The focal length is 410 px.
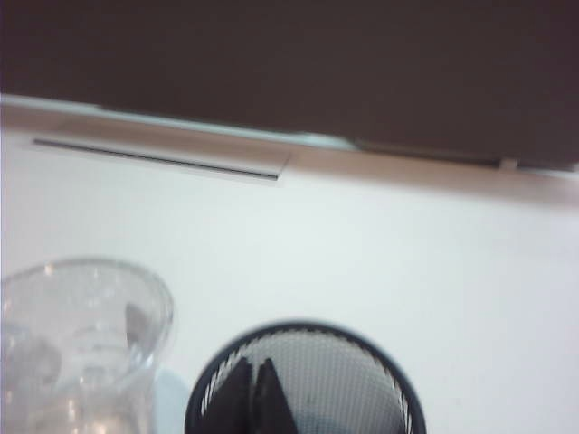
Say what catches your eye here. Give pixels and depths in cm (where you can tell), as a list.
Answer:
- black mesh holder (353, 381)
- shortest cup (77, 347): 16.1 cm

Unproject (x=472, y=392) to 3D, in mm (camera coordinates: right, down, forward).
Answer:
(121, 121, 282)

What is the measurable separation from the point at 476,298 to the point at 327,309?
5.34 inches

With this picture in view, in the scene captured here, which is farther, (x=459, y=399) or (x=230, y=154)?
(x=230, y=154)

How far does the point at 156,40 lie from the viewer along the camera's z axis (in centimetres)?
61.7

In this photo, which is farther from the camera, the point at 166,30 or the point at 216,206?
the point at 166,30

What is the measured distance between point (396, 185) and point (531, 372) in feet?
0.98

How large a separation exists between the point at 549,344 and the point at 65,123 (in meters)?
0.72

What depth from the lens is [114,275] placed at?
0.20 metres

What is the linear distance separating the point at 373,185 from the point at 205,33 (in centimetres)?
32.6

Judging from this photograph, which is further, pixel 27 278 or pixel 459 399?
pixel 459 399

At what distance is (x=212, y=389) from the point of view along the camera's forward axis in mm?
158

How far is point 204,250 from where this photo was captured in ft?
1.32

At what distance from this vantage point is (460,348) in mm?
315

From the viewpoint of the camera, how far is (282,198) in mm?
503

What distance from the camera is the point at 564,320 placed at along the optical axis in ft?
1.15

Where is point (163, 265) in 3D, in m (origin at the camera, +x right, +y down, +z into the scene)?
(-0.121, 0.046, 0.378)

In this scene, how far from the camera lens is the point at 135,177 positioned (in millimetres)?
526
